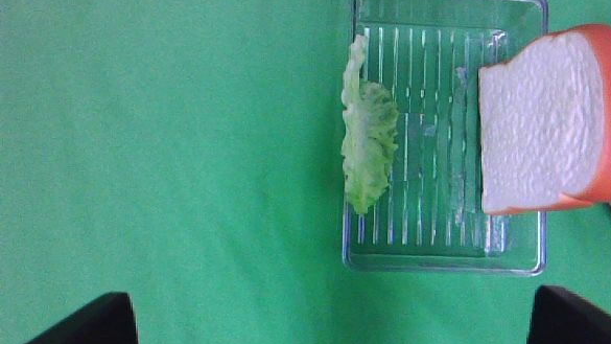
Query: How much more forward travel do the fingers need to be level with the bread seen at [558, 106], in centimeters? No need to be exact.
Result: 19 cm
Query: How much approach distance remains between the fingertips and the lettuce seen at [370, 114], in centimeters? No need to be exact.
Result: 27 cm
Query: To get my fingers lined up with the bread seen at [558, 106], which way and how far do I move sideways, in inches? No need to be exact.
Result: 5 in right
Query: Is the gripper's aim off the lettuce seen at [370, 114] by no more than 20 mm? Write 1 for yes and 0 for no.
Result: 0
